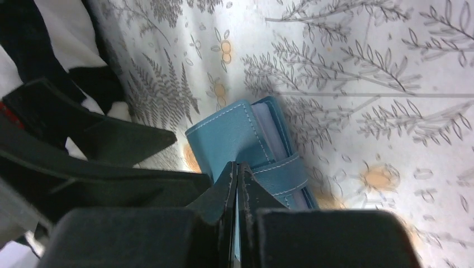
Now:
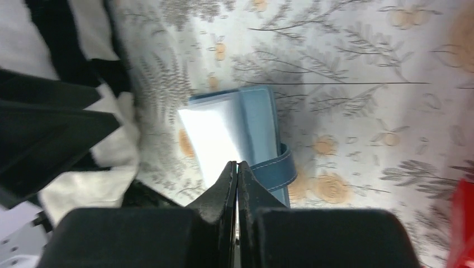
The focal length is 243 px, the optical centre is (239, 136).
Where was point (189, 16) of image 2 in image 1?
[183, 7]
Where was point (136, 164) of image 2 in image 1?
hidden
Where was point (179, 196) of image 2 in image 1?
hidden
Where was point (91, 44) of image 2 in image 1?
[70, 51]
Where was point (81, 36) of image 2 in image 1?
[54, 42]
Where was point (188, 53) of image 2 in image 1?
[185, 55]
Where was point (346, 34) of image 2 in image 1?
[423, 21]
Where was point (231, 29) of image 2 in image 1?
[240, 22]
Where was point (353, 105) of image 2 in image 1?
[428, 127]
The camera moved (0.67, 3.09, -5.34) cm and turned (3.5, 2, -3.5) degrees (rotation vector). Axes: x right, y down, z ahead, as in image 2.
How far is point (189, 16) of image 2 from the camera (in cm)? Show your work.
Match in image 1: (183, 7)
Lens distortion: small
With the camera's turn undone = (183, 7) rotated by (-3.5, -2, 3.5) degrees = (183, 21)
Disparity in x = 183 - 189 = -6 px, too small to triangulate
Depth by eye ≈ 25.3 cm
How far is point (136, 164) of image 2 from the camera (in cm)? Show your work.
Match in image 1: hidden, so can't triangulate
Depth by eye ≈ 29.2 cm
